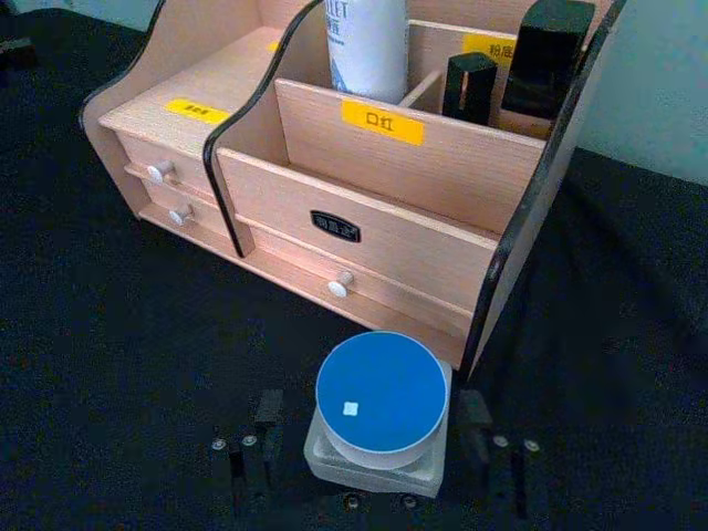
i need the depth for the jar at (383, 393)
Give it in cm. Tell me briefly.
18 cm or so.
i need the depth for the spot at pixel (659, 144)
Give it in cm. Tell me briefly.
34 cm or so.
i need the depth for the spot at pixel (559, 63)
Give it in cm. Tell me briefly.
19 cm or so.
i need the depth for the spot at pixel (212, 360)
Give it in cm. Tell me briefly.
25 cm or so.
